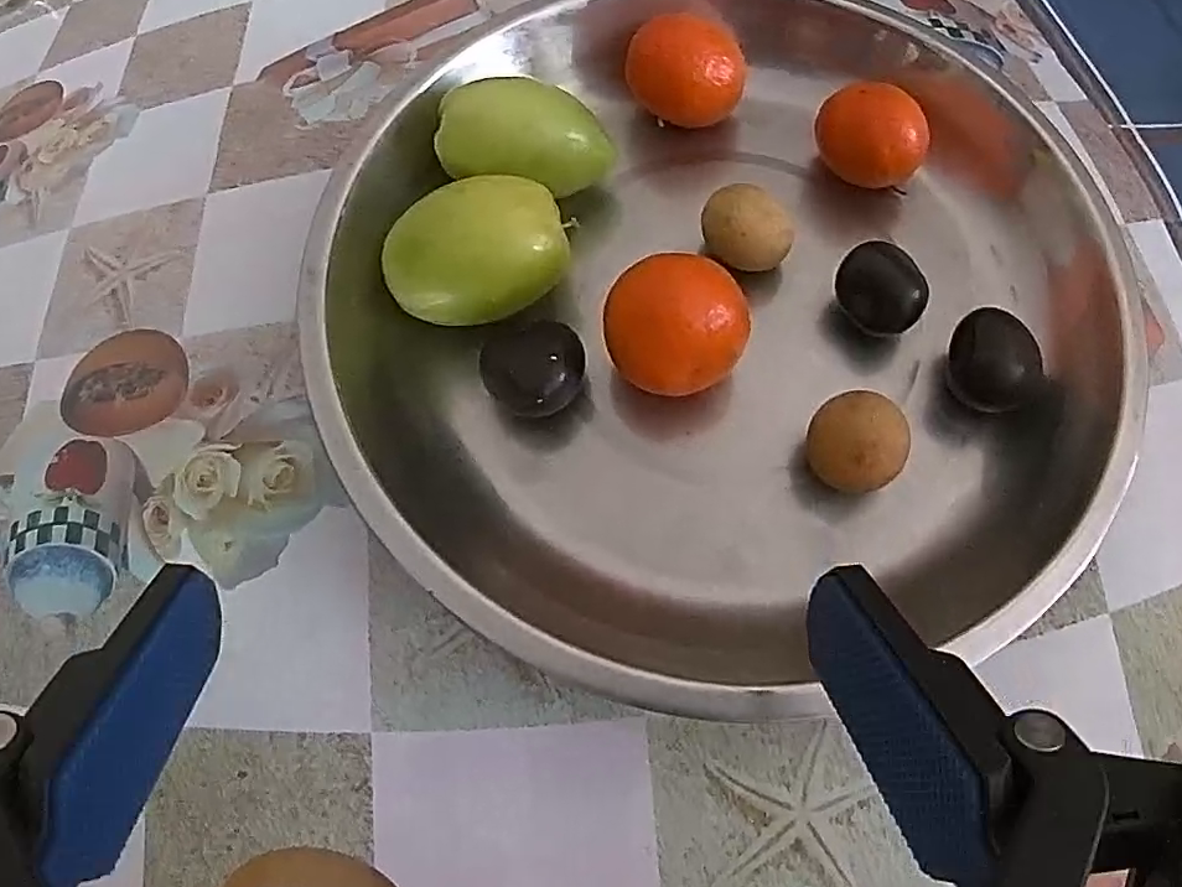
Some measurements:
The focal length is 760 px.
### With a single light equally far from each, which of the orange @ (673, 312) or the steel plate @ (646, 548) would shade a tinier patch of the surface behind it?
The orange

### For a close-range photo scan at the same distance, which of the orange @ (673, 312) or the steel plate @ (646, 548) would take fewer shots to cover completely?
The orange

